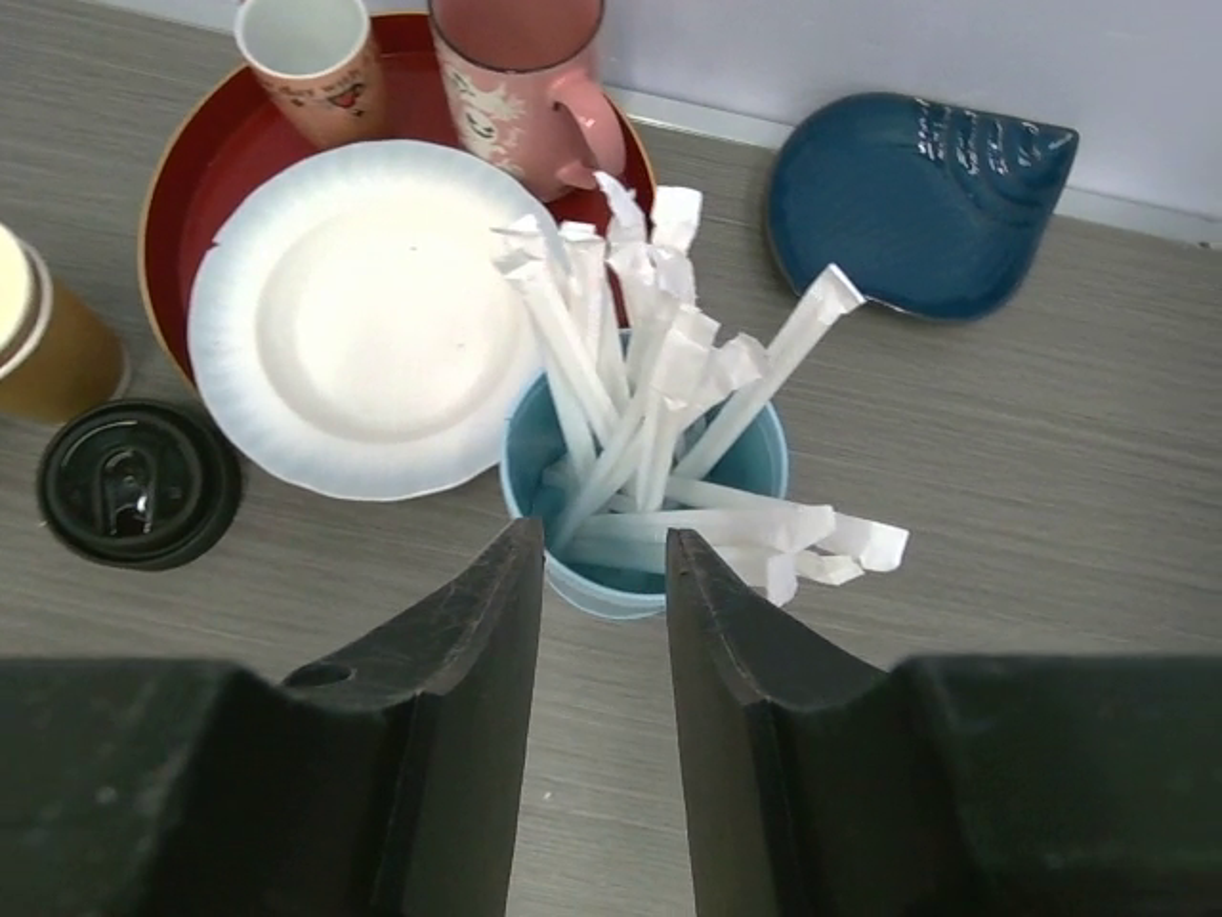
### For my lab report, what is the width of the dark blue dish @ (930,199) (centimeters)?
16.7

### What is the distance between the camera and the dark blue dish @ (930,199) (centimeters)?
46.9

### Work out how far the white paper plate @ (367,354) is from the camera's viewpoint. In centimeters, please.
42.6

